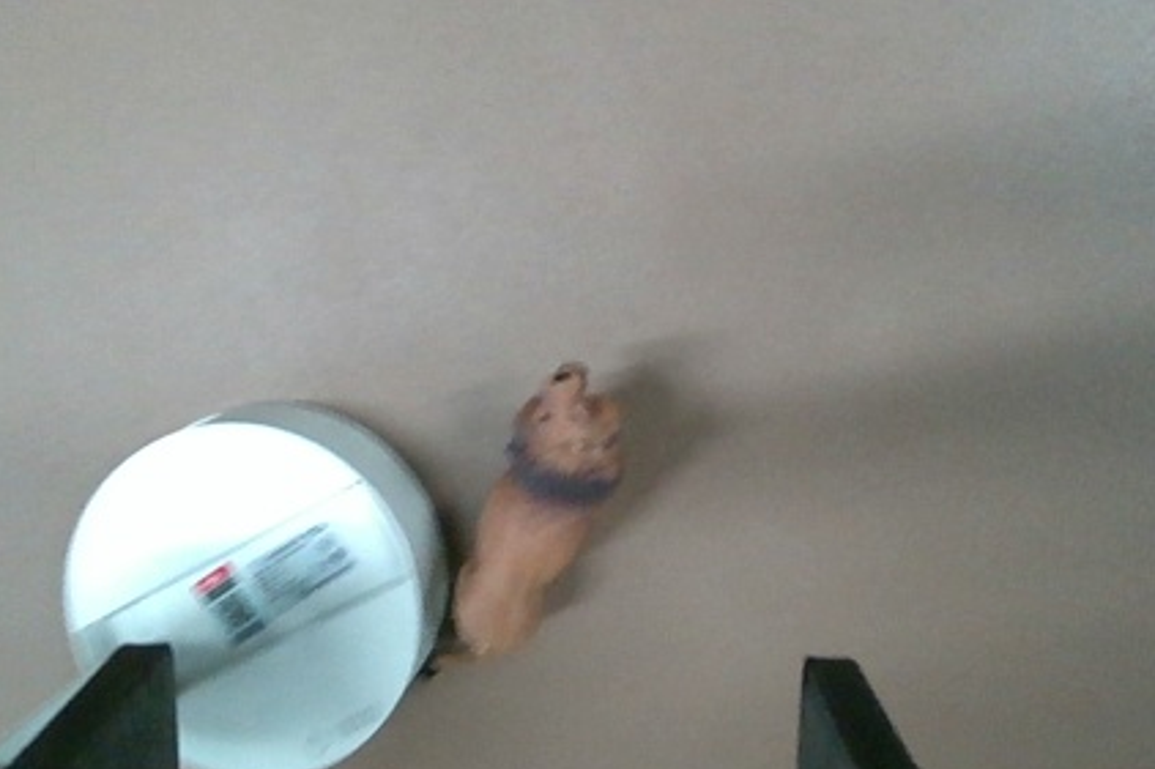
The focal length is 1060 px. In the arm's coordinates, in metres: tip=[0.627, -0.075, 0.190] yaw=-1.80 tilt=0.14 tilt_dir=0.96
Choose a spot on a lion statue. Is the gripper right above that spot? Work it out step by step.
Lion statue: pixel (540, 529)
Spot straight below the gripper: (578, 528)
Gap right in the image ≈ -0.011 m
Gap up in the image ≈ -0.001 m
Image right, in the arm's axes = (cos(yaw), sin(yaw)) = (cos(-1.80), sin(-1.80)) = (-0.227, -0.974)
Image up, in the arm's axes = (-sin(yaw), cos(yaw)) = (0.974, -0.227)
Move = gap right × image right + gap up × image up = -0.011 × (-0.227, -0.974) + (-0.001) × (0.974, -0.227) = (0.002, 0.011) m
New position = tip + move = (0.627, -0.075) + (0.002, 0.011) = (0.629, -0.064) m
Distance to move = √(0.002² + 0.011²) = 0.011 m
Lined up (within 0.02 m)? 0.011 < 0.02, so yes
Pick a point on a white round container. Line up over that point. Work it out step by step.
White round container: pixel (250, 595)
Spot straight below the gripper: (578, 528)
Gap right in the image ≈ -0.110 m
Gap up in the image ≈ -0.032 m
Image right, in the arm's axes = (cos(yaw), sin(yaw)) = (cos(-1.80), sin(-1.80)) = (-0.227, -0.974)
Image up, in the arm's axes = (-sin(yaw), cos(yaw)) = (0.974, -0.227)
Move = gap right × image right + gap up × image up = -0.110 × (-0.227, -0.974) + (-0.032) × (0.974, -0.227) = (-0.006, 0.114) m
New position = tip + move = (0.627, -0.075) + (-0.006, 0.114) = (0.621, 0.039) m
Distance to move = √((-0.006)² + 0.114²) = 0.114 m
Lined up before the move (within 0.02 m)? 0.114 ≥ 0.02, so no
